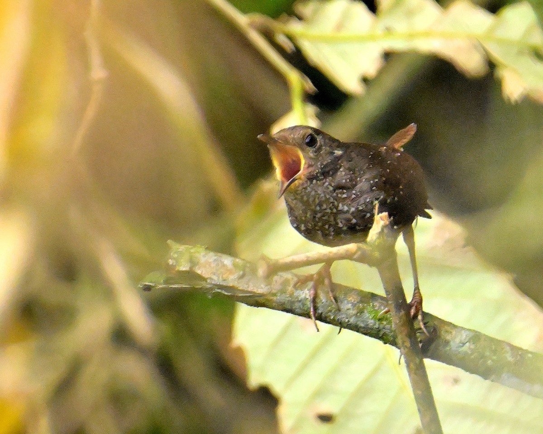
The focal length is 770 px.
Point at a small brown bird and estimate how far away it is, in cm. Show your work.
Location: (348, 190)
Edge pixels: (260, 135), (413, 234)
Apparent span = sqrt((413 - 260)^2 + (234 - 135)^2) = 182 px
Physical span ≈ 7.5 cm
Depth = focal length * physical span / apparent span = 770 * 7.5 / 182 = 31.7 cm
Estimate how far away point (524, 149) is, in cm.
46.2
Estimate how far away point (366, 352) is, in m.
0.442
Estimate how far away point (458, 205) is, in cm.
44.2
